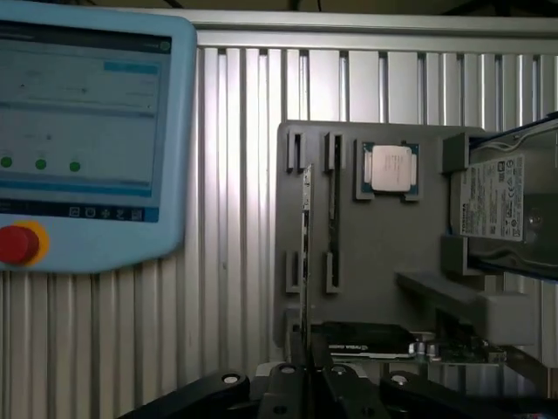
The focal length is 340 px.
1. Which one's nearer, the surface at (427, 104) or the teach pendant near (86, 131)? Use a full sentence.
Of the surface at (427, 104) and the teach pendant near (86, 131), the camera is closer to the teach pendant near (86, 131).
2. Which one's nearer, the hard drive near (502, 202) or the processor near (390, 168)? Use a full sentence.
Of the hard drive near (502, 202) and the processor near (390, 168), the camera is closer to the hard drive.
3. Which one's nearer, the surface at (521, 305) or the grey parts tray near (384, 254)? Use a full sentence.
Of the surface at (521, 305) and the grey parts tray near (384, 254), the camera is closer to the surface at (521, 305).
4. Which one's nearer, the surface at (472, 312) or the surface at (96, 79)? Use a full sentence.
Of the surface at (472, 312) and the surface at (96, 79), the camera is closer to the surface at (472, 312).
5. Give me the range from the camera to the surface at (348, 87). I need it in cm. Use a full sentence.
The image puts the surface at (348, 87) at a depth of 34.0 centimetres.
